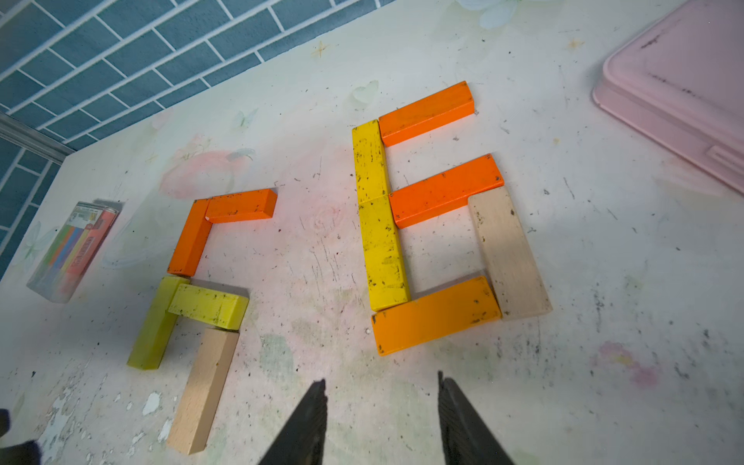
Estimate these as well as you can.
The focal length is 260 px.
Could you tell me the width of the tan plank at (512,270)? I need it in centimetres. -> Somewhere near 3.0 centimeters.
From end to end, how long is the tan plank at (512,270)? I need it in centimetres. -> Estimated 8.8 centimeters.
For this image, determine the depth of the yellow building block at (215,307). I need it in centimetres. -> Estimated at 25.5 centimeters.
